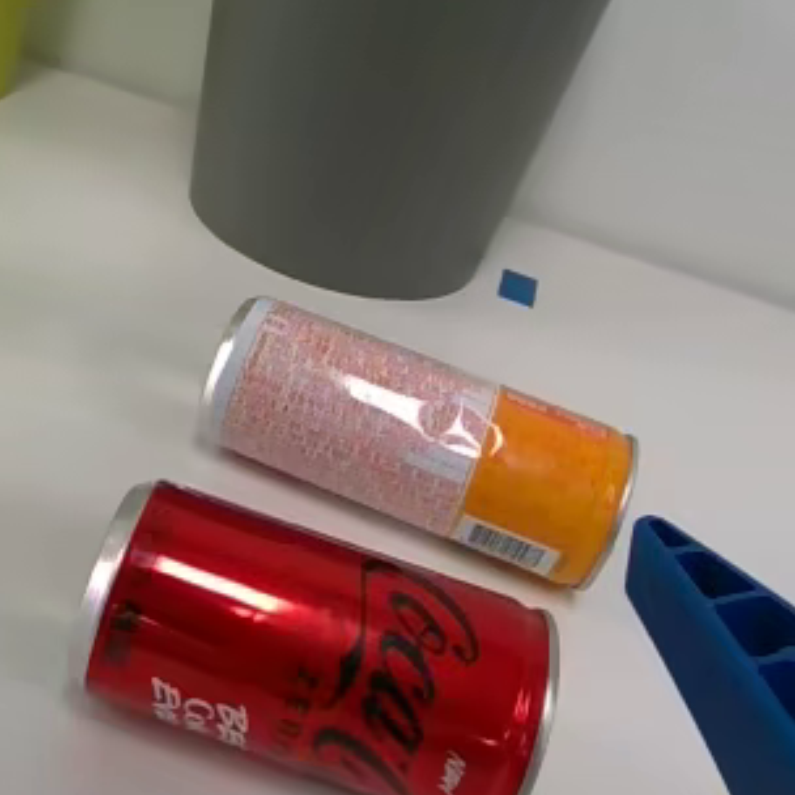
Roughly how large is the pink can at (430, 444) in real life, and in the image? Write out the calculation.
Real size ≈ 13.3 cm
Endpoints: (214, 357), (621, 522)
Size in pixels = sqrt((621 - 214)^2 + (522 - 357)^2) = 439 px
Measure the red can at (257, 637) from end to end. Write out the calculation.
Real size ≈ 10.4 cm
Endpoints: (91, 581), (547, 735)
Size in pixels = sqrt((547 - 91)^2 + (735 - 581)^2) = 481 px
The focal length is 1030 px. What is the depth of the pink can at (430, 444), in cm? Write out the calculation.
Depth = focal length * real size / size in pixels = 1030 * 13.3 / 439 = 31.2 cm
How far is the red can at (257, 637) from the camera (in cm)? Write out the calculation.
Depth = focal length * real size / size in pixels = 1030 * 10.4 / 481 = 22.3 cm
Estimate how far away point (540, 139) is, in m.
0.48
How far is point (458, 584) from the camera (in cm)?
24.5
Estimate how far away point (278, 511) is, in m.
0.33
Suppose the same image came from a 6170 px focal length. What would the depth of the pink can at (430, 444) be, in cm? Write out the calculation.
Depth = focal length * real size / size in pixels = 6170 * 13.3 / 439 = 186.9 cm
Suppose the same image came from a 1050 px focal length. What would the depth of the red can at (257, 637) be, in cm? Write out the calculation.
Depth = focal length * real size / size in pixels = 1050 * 10.4 / 481 = 22.7 cm
